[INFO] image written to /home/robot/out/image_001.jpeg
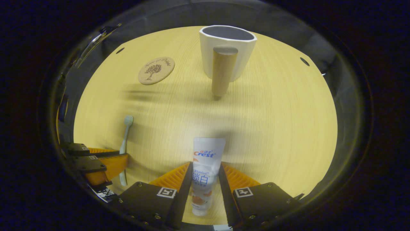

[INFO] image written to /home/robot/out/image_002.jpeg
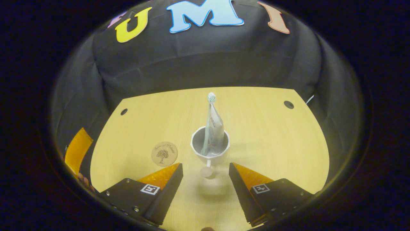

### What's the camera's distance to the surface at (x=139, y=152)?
roughly 28.0 centimeters

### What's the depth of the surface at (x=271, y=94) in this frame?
roughly 39.4 centimeters

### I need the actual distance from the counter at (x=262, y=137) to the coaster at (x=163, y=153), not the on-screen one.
roughly 29.7 centimeters

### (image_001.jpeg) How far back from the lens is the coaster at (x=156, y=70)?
roughly 18.2 centimeters

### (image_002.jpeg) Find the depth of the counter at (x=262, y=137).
roughly 26.5 centimeters

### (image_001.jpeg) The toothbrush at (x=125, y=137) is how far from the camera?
roughly 15.0 centimeters

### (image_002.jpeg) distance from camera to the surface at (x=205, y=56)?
roughly 40.8 centimeters

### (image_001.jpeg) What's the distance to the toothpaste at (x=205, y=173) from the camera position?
roughly 11.4 centimeters

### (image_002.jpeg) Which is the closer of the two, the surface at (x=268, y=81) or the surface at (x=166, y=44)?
the surface at (x=166, y=44)

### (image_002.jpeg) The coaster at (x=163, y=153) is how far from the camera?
roughly 27.1 centimeters

